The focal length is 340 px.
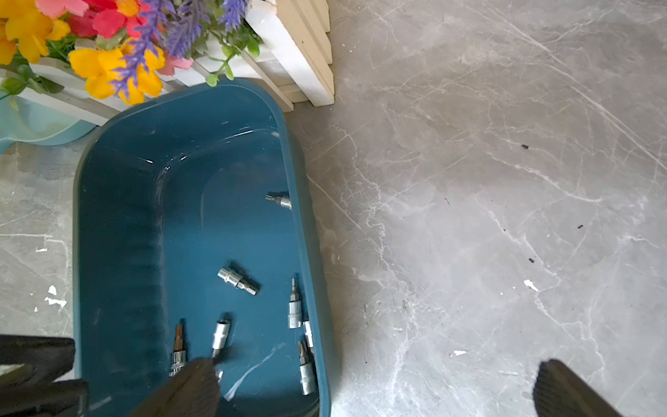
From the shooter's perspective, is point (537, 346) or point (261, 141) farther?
point (261, 141)

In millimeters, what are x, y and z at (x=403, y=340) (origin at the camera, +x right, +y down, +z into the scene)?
(54, 90, 257)

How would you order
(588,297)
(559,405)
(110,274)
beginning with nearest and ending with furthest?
(559,405)
(588,297)
(110,274)

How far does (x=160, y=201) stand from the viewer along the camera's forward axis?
1.063ft

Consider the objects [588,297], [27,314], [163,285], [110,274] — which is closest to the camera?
[588,297]

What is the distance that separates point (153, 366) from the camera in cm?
29.5

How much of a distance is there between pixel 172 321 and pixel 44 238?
16.3cm

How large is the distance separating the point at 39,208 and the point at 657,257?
529 millimetres

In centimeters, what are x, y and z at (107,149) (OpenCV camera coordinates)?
(-17.0, -4.4, 27.9)

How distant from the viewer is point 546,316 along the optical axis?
231 millimetres

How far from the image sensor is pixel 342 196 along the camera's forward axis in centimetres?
28.4

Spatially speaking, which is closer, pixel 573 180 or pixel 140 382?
pixel 573 180

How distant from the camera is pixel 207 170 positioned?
12.44 inches

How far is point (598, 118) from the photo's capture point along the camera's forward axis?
9.23 inches

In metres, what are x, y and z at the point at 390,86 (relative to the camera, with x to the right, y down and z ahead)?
(0.050, -0.098, 0.284)

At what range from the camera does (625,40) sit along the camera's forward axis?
23.4cm

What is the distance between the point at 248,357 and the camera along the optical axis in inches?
11.22

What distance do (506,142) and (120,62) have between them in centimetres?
24.7

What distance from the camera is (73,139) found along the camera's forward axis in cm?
36.2

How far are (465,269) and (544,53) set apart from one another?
173 millimetres

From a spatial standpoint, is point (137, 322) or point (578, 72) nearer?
point (578, 72)

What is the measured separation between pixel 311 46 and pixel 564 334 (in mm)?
260

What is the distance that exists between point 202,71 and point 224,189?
0.330ft
